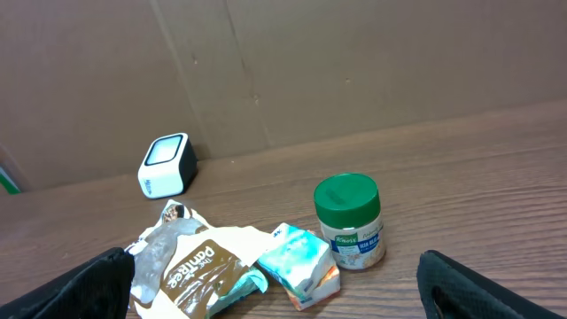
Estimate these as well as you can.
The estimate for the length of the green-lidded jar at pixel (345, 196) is 10 cm.
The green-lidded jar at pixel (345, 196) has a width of 6 cm.
